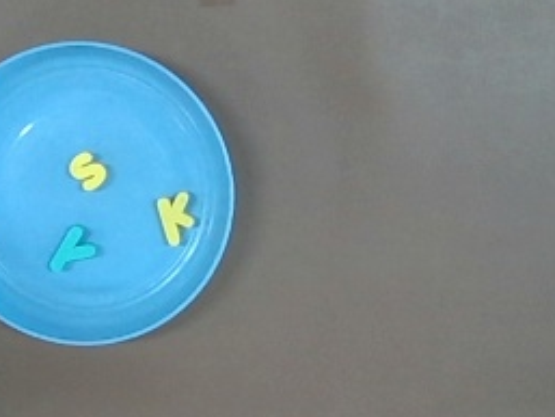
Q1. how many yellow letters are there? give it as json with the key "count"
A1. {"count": 2}

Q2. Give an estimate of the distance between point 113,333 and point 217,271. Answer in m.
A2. About 0.082 metres.

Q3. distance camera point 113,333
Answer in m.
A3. About 0.547 metres.

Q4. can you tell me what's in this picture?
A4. a round blue plate, partly cut off at the left edge, sits on a plain brownish-grey surface with a few colorful toy letters on it.

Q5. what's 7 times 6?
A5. it's 42

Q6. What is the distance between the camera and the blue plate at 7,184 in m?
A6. About 0.546 metres.

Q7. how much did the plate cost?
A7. can't tell from a photo

